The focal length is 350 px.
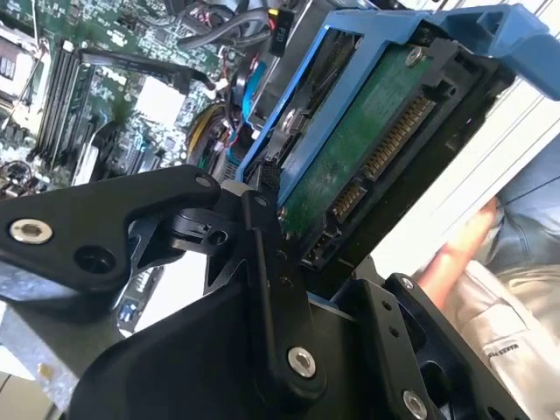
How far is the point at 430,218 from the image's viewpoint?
50.4cm

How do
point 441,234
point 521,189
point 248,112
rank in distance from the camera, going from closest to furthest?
point 248,112, point 441,234, point 521,189

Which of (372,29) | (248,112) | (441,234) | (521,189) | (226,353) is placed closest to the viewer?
(226,353)

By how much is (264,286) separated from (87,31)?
1.297ft

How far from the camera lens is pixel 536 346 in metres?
0.60

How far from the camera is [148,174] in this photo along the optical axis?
0.309 ft

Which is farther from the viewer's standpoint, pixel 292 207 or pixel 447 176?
pixel 447 176

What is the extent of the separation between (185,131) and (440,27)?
357mm

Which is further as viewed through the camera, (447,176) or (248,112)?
(447,176)

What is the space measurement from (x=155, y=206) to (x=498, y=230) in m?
0.82

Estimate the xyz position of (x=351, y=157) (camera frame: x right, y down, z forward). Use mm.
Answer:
(21, -15, 102)

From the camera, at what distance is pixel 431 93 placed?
84mm

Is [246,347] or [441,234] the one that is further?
[441,234]

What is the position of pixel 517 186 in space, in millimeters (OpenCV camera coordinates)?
(478, -45, 686)

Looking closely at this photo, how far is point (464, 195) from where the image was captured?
0.48 metres

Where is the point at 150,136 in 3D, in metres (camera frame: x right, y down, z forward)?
(-0.154, -0.087, 0.413)

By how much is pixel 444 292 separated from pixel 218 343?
68.9cm

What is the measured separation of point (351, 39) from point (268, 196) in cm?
7.3

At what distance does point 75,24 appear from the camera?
0.35 metres

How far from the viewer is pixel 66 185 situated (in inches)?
17.00

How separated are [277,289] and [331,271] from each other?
0.03 meters

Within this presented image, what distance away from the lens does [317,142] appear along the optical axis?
4.81 inches

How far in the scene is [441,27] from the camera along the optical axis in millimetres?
91
